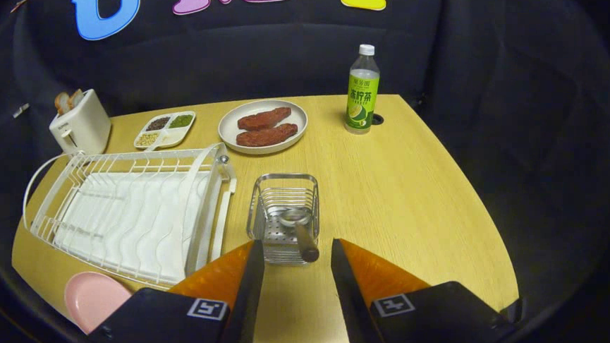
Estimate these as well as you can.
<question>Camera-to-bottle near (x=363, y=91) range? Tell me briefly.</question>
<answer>The camera is 42.0 cm from the bottle near (x=363, y=91).</answer>
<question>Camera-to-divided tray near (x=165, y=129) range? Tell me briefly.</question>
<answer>The camera is 51.2 cm from the divided tray near (x=165, y=129).</answer>
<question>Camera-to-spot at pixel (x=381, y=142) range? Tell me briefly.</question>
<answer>The camera is 47.5 cm from the spot at pixel (x=381, y=142).</answer>
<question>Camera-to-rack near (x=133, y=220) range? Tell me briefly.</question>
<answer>The camera is 30.1 cm from the rack near (x=133, y=220).</answer>
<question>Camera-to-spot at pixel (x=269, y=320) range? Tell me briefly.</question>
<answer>The camera is 21.8 cm from the spot at pixel (x=269, y=320).</answer>
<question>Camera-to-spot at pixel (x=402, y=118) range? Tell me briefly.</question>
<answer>The camera is 54.6 cm from the spot at pixel (x=402, y=118).</answer>
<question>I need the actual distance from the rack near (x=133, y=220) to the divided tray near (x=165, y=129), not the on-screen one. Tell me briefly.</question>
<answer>~31.5 cm</answer>
